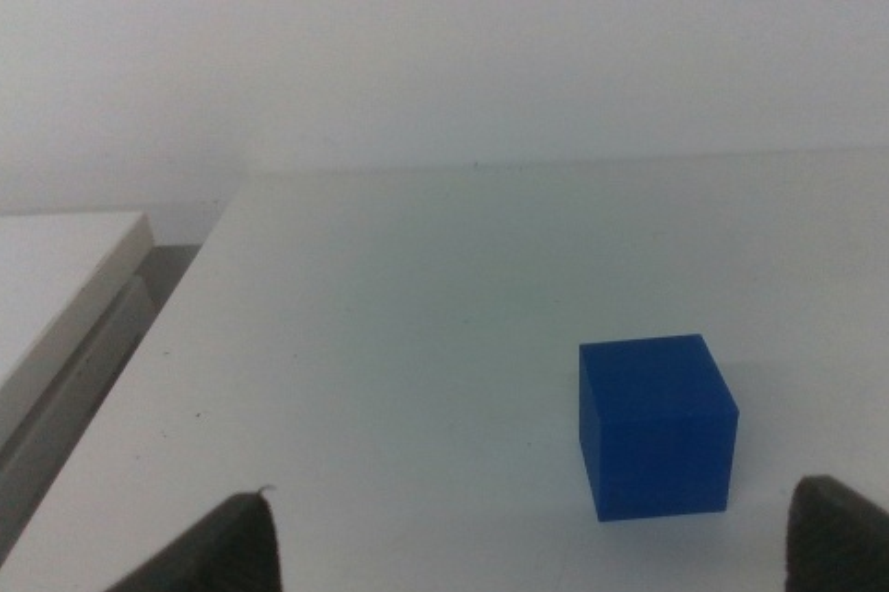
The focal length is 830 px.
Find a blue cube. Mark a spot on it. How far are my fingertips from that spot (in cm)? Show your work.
Where the fingertips would meet: pixel (532, 549), depth ≈ 11.9 cm
Blue cube: pixel (655, 428), depth ≈ 29.1 cm
Forward = object depth - fingertip depth = 29.1 - 11.9 = 17.2 cm
Right of the fingertips ≈ 4.9 cm
Down from the fingertips ≈ 0.3 cm
Distance = √(forward² + right² + down²) = √(17.2² + 4.9² + 0.3²) = 17.9 cm
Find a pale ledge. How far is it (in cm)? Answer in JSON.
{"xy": [8, 351], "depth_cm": 43.3}
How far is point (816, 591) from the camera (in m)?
0.11
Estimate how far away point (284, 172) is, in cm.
62.1
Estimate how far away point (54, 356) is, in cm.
45.0
